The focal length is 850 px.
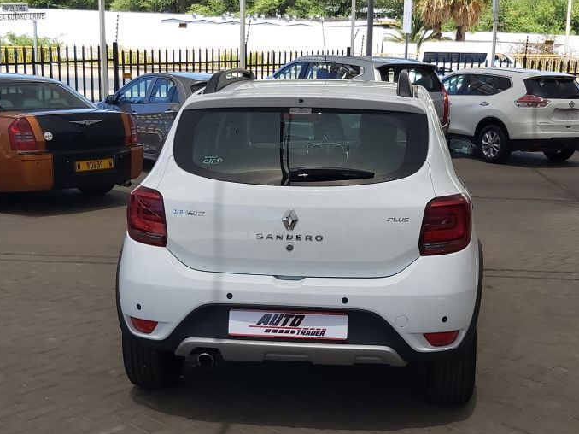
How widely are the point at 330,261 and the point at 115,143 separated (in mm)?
6582

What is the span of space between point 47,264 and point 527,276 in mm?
4164

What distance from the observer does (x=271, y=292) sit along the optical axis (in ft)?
13.0

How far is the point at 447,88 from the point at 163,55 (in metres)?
37.4

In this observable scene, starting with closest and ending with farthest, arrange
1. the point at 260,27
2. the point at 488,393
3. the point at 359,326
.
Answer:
the point at 359,326 → the point at 488,393 → the point at 260,27

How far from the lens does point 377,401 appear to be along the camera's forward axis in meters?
4.60

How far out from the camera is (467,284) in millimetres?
4031

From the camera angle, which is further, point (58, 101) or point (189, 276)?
point (58, 101)

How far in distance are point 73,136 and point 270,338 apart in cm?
624

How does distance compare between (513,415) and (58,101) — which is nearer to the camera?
(513,415)

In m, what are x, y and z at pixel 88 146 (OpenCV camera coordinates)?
(-2.30, -0.81, 9.76)

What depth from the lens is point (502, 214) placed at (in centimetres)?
1026

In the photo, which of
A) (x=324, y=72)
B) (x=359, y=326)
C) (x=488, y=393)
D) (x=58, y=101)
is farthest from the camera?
(x=324, y=72)

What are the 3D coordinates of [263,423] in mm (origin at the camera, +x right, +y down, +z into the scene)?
(-132, 1042, 4310)

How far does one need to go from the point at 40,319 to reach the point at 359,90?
2.88m

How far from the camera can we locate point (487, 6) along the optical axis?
54496mm

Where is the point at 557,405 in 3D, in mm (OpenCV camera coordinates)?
(1433, 1008, 4554)

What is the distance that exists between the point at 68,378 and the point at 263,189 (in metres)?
1.77

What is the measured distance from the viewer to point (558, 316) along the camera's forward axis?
6163 mm

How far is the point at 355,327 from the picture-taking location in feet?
12.9

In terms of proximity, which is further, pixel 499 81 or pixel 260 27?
pixel 260 27

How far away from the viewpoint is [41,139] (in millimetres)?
9334

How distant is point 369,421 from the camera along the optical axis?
4.35 metres
